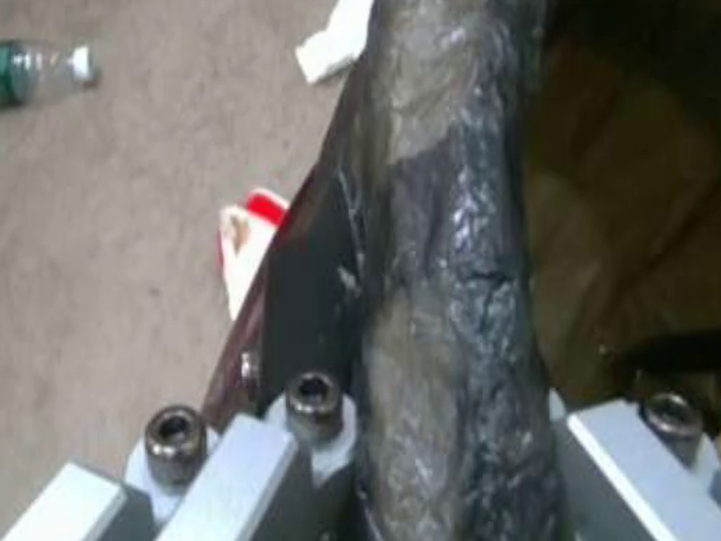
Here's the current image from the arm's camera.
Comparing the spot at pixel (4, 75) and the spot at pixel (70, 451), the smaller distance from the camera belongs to the spot at pixel (70, 451).
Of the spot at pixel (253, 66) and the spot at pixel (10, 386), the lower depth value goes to the spot at pixel (10, 386).
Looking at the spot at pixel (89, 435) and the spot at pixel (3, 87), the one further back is the spot at pixel (3, 87).
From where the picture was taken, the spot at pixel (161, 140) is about 74.6 centimeters away.
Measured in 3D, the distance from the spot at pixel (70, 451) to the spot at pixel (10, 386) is 8.3 centimeters.
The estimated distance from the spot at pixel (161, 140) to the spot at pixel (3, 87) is 20.7 centimeters.
